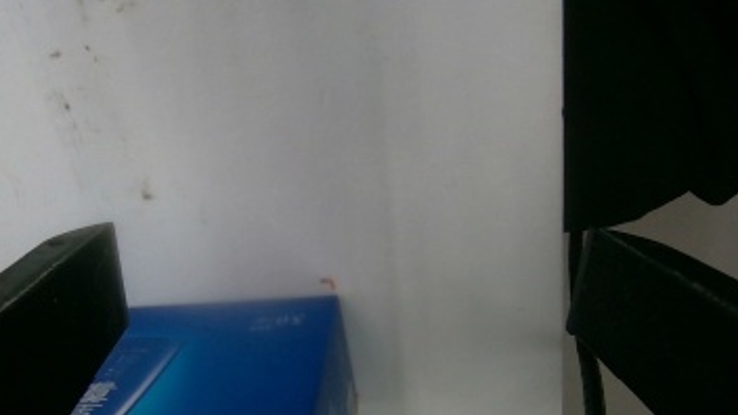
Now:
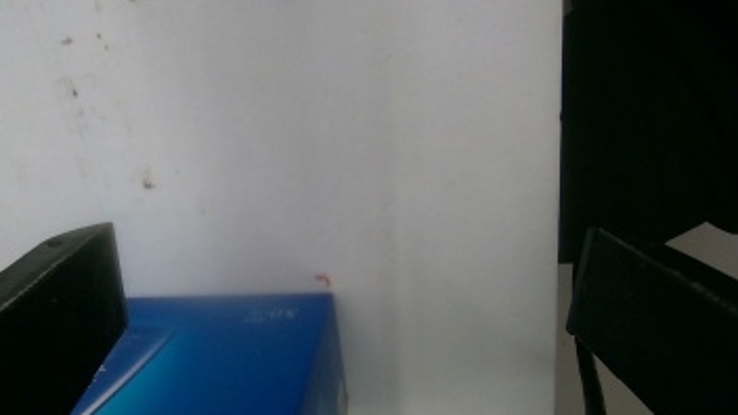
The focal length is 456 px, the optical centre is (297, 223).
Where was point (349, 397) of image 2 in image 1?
[358, 394]
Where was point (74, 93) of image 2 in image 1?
[66, 107]
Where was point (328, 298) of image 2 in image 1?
[333, 301]
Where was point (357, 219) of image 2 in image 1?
[359, 222]
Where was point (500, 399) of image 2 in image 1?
[507, 391]
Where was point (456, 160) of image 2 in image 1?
[457, 160]
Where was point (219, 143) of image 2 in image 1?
[216, 152]
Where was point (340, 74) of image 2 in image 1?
[336, 78]
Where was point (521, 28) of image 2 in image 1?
[519, 24]
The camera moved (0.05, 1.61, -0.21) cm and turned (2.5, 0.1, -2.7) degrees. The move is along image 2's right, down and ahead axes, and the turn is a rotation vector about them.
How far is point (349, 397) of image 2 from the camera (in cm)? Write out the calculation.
Match in image 1: (358, 394)
Lens distortion: small
Without the rotation = (358, 394) rotated by (-2.5, -0.1, 2.7) degrees = (350, 420)
Parallax in y = 420 - 397 = 23 px
Pixels from centre = 420 - 223 = 197 px
Depth = (focal length * move down - pixels from centre * move ahead) / parallax = (456 * 1.61 - 197 * (-0.21)) / 23 = (734.16 - (-41.37)) / 23 = 775.53 / 23 = 33.7 cm
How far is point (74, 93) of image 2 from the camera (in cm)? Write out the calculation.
Match in image 1: (66, 107)
Lens distortion: small
Without the rotation = (66, 107) rotated by (-2.5, -0.1, 2.7) degrees = (73, 117)
Parallax in y = 117 - 93 = 24 px
Pixels from centre = 117 - 223 = -106 px
Depth = (focal length * move down - pixels from centre * move ahead) / parallax = (456 * 1.61 - (-106) * (-0.21)) / 24 = (734.16 - 22.26) / 24 = 711.9 / 24 = 29.7 cm
